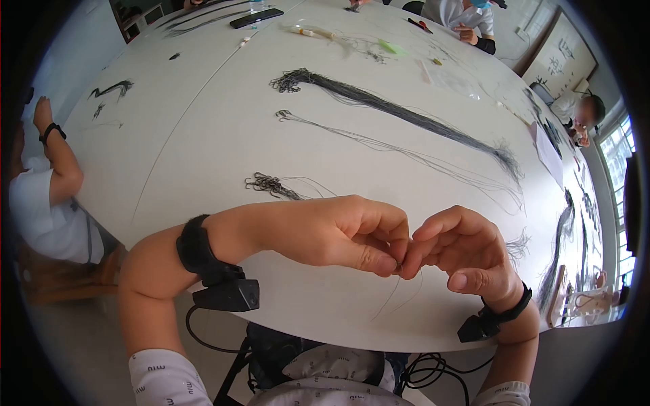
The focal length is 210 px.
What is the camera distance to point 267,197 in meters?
0.25

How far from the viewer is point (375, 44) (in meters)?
0.38

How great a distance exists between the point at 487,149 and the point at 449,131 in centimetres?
10.3

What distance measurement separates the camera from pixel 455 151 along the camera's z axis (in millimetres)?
296

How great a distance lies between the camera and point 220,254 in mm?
151

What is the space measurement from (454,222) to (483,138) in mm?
340

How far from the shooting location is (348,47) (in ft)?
1.19

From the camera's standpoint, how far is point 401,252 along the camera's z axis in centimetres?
14.7

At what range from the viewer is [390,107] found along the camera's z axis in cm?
31.2

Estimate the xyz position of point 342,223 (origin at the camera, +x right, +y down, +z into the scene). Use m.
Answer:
(0.013, 0.013, 0.140)

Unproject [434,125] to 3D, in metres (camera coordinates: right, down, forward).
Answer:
(0.196, -0.140, 0.311)

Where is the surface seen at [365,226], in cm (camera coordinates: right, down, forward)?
(3.0, 1.7, 14.9)

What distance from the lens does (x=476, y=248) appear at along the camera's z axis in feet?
0.45

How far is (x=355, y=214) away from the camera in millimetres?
141
